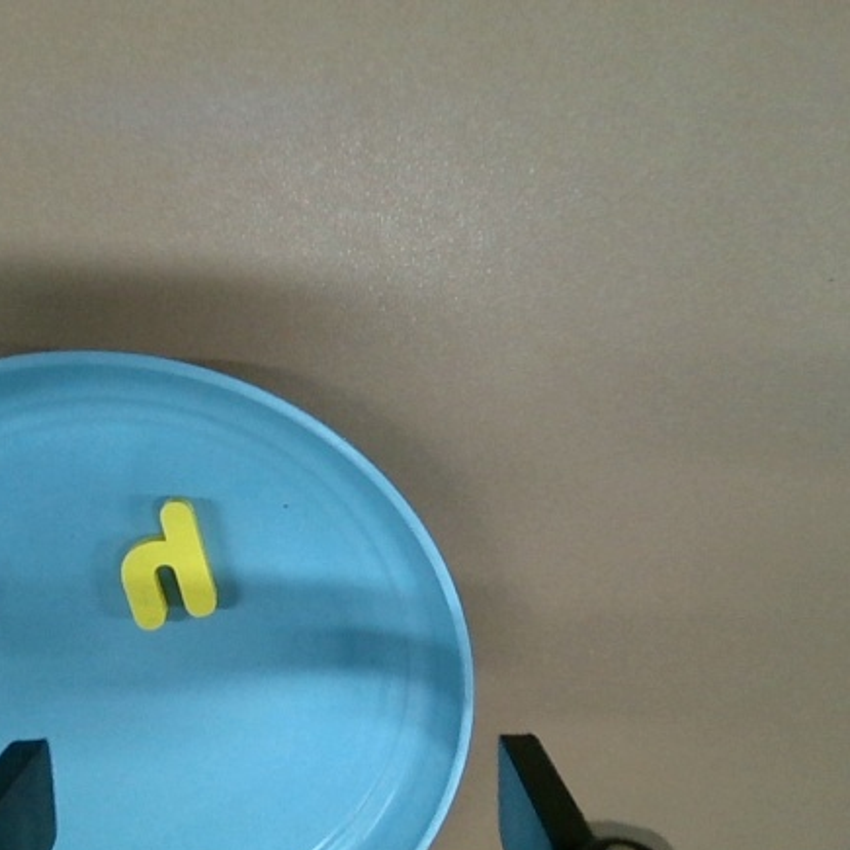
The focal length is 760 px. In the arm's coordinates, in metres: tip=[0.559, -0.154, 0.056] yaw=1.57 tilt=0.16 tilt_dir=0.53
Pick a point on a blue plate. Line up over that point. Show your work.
Blue plate: at (258, 757)
Where the gripper would land: (271, 628)
Gap right in the picture ~ -0.005 m
Gap up in the picture ~ -0.042 m
Picture right, in the arm's axes = (cos(yaw), sin(yaw)) = (cos(1.57), sin(1.57)) = (0.001, 1.000)
Picture up, in the arm's axes = (-sin(yaw), cos(yaw)) = (-1.000, 0.001)
Move = gap right * picture right + gap up * picture up = -0.005 * (0.001, 1.000) + (-0.042) * (-1.000, 0.001) = (0.042, -0.005) m
Target = tip + move = (0.559, -0.154) + (0.042, -0.005) = (0.601, -0.159) m
Distance to move = sqrt(0.042**2 + (-0.005)**2) = 0.042 m
Lined up before moving (within 0.02 m)? 0.042 >= 0.02, so no
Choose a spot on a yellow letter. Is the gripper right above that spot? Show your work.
Yellow letter: at (180, 552)
Where the gripper would land: (271, 628)
Gap right in the picture ~ -0.024 m
Gap up in the picture ~ 0.027 m
Picture right, in the arm's axes = (cos(yaw), sin(yaw)) = (cos(1.57), sin(1.57)) = (0.001, 1.000)
Picture up, in the arm's axes = (-sin(yaw), cos(yaw)) = (-1.000, 0.001)
Move = gap right * picture right + gap up * picture up = -0.024 * (0.001, 1.000) + 0.027 * (-1.000, 0.001) = (-0.027, -0.024) m
Target = tip + move = (0.559, -0.154) + (-0.027, -0.024) = (0.532, -0.178) m
Distance to move = sqrt((-0.027)**2 + (-0.024)**2) = 0.036 m
Lined up (within 0.02 m)? 0.036 >= 0.02, so no
